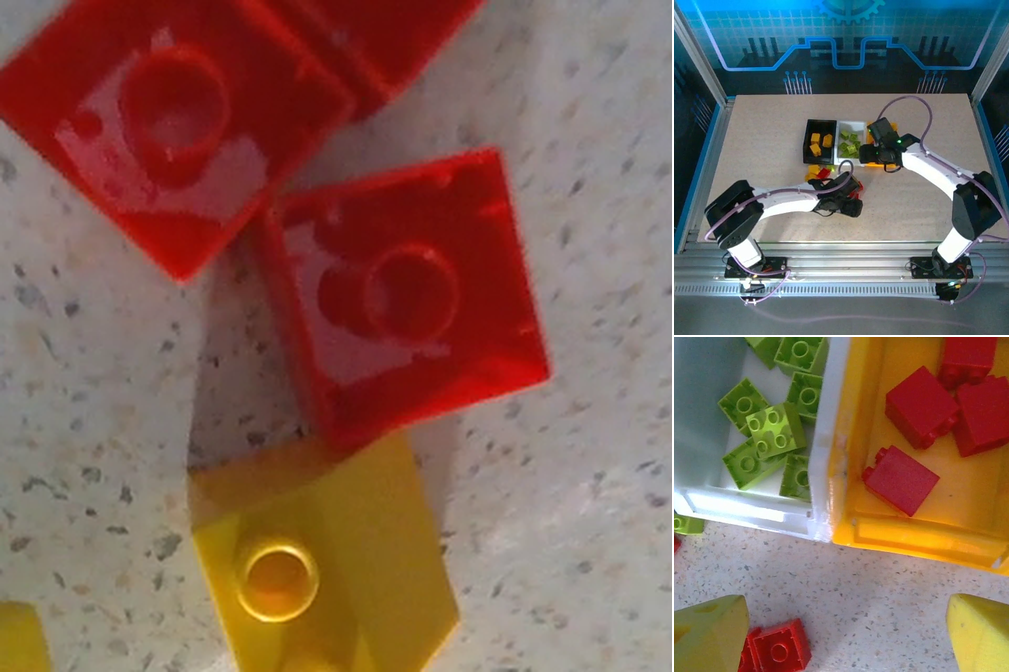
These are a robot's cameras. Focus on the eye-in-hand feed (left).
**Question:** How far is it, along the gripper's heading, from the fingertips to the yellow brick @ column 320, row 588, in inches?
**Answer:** 0.2 in

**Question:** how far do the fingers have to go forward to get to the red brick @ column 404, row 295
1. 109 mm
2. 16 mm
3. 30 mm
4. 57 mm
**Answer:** 3. 30 mm

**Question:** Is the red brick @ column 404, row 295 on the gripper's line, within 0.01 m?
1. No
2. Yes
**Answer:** 1. No

